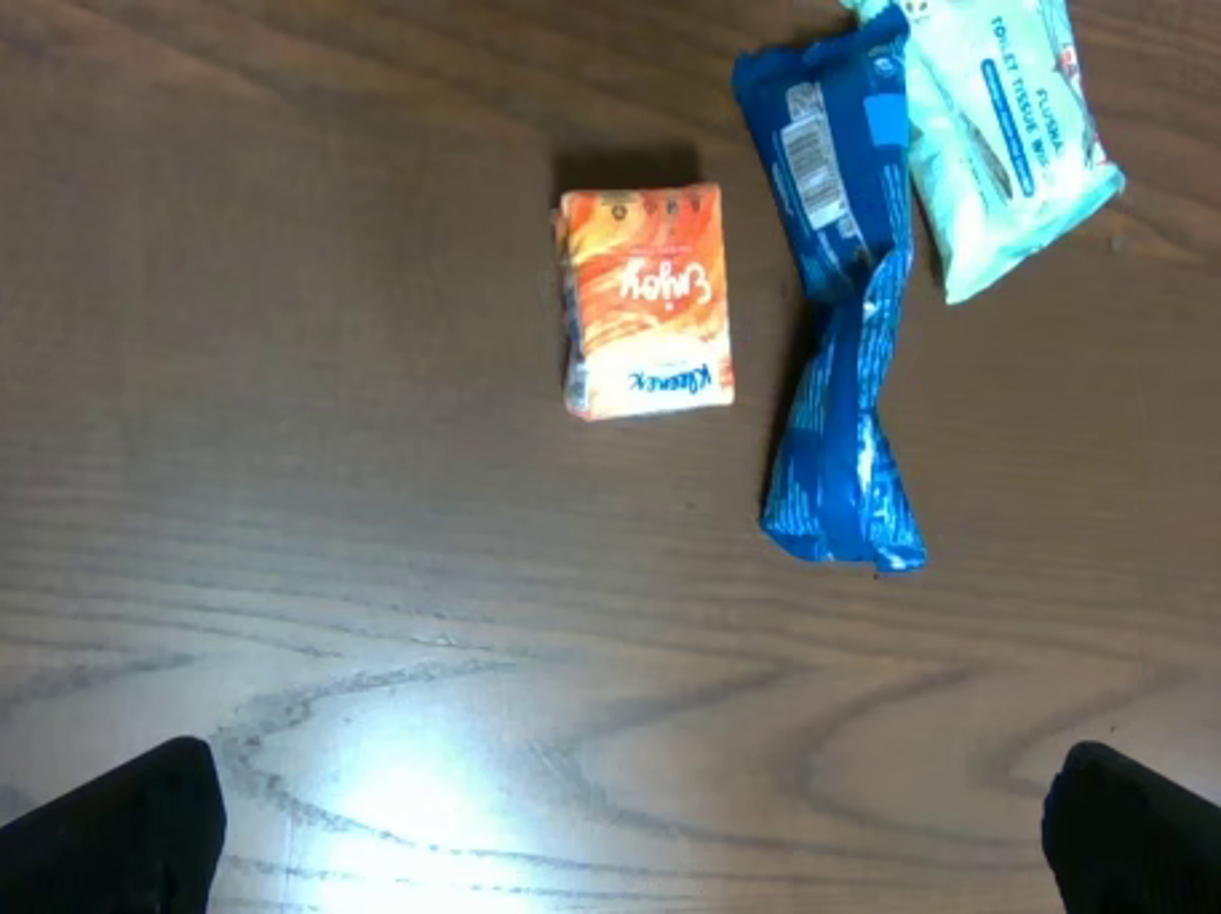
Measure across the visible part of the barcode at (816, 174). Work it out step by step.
Real size ≈ 3.6 cm
Edge pixels: (801, 121), (830, 223)
Size in pixels = sqrt((830 - 801)^2 + (223 - 121)^2) = 106 px
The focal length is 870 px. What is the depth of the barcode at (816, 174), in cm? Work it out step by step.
Distance from the camera = focal length * real size / size in pixels = 870 * 3.6 / 106 = 29.5 cm
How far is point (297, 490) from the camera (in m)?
0.291
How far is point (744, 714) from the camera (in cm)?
34.4
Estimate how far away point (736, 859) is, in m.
0.351
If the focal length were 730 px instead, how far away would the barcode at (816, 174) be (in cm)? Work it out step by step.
Distance from the camera = focal length * real size / size in pixels = 730 * 3.6 / 106 = 24.8 cm
